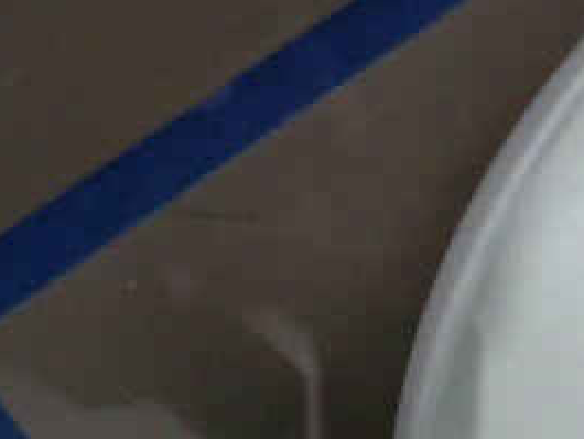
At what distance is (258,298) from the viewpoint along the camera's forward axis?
18.3 centimetres

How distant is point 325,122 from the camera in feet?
0.58

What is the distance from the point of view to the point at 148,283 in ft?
0.57

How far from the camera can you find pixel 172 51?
0.16 m

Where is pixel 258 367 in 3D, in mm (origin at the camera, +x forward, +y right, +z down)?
(188, -6, 27)

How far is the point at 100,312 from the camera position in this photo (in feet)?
0.57

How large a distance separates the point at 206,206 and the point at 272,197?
12 mm

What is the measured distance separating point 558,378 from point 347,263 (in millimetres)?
46

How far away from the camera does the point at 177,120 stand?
16.7 centimetres

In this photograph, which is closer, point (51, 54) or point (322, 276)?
point (51, 54)

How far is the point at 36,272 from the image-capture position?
169mm

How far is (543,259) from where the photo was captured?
183 mm

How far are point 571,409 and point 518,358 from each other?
0.058ft

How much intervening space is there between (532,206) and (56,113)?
0.08 metres

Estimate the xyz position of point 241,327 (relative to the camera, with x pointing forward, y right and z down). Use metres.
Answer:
(0.184, -0.009, 0.019)

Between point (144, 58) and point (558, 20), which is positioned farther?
point (558, 20)

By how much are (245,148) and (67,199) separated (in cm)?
3.0

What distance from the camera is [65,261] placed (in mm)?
169

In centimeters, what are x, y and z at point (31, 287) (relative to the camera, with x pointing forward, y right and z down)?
(16.9, -4.2, 1.1)
